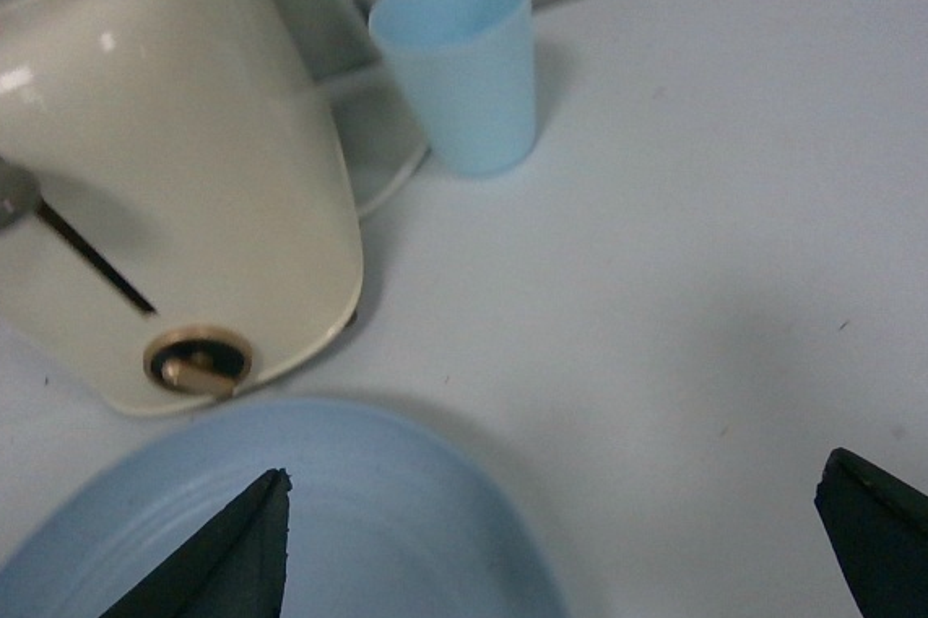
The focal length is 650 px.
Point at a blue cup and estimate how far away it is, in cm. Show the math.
Position in the image: (446, 23)
Edge pixels: (389, 68), (532, 62)
Apparent size = sqrt((532 - 389)^2 + (68 - 62)^2) = 143 px
True size ≈ 6.2 cm
Depth = focal length * true size / apparent size = 650 * 6.2 / 143 = 28.2 cm
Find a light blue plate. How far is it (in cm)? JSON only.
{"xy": [424, 604], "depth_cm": 21.1}
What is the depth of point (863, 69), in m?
0.319
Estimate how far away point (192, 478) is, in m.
0.249
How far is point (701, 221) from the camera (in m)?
0.285
